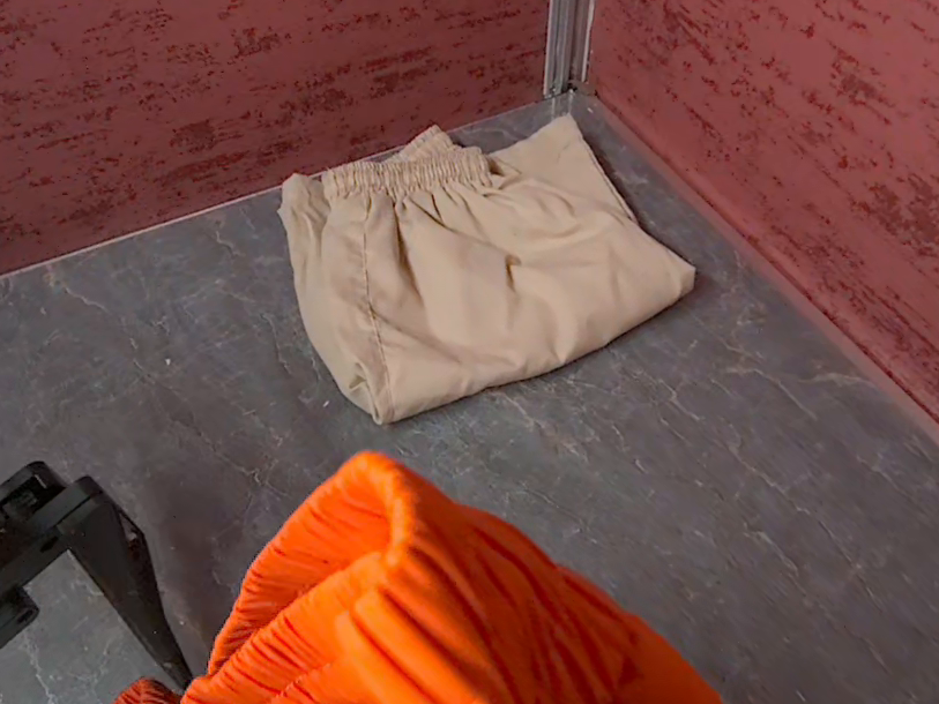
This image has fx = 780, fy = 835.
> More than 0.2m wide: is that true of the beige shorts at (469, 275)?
yes
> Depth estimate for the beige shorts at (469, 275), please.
around 0.649m
